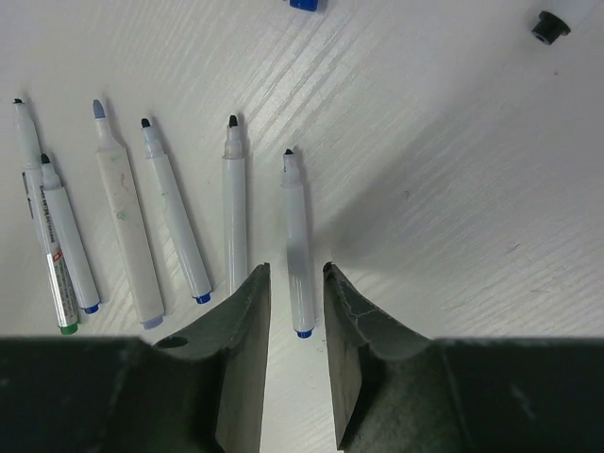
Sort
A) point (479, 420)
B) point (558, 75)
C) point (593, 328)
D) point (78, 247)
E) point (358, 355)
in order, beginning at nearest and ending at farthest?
1. point (479, 420)
2. point (358, 355)
3. point (558, 75)
4. point (593, 328)
5. point (78, 247)

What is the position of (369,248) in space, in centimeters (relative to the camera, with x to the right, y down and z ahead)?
(2.7, 0.8, 14.9)

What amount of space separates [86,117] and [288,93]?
93mm

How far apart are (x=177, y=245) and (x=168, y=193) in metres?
0.024

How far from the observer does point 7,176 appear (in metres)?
0.185

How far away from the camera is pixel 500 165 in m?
0.125

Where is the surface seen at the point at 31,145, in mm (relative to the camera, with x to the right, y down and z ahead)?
(-125, -38, 169)

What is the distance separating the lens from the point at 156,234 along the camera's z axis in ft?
0.572

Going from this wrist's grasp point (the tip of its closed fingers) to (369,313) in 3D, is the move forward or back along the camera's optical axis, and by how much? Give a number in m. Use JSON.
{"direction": "back", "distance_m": 0.056}

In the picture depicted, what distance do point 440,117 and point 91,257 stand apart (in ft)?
0.588

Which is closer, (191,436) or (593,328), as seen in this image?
(191,436)

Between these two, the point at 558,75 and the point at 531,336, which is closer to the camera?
the point at 558,75

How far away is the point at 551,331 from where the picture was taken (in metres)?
0.143

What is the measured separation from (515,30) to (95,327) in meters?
0.242

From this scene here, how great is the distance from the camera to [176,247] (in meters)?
0.167

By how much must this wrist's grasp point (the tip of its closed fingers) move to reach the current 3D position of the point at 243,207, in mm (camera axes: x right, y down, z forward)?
(-23, -25, 4)

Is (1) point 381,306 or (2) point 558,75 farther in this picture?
(1) point 381,306

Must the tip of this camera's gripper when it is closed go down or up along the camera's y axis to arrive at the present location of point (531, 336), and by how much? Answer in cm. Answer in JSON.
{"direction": "down", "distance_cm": 2.7}

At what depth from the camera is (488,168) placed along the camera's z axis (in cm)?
12.6

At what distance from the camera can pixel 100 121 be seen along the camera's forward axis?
0.153 metres

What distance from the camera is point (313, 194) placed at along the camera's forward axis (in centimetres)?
14.6

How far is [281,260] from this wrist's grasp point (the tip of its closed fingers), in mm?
14

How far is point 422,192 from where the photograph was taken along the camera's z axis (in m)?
0.135

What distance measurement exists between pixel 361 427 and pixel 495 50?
4.45 inches

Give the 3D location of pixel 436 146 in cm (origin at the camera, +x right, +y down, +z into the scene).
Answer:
(4.7, -2.8, 12.8)

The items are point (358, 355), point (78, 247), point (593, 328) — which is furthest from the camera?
point (78, 247)

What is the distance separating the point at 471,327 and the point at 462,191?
0.059m
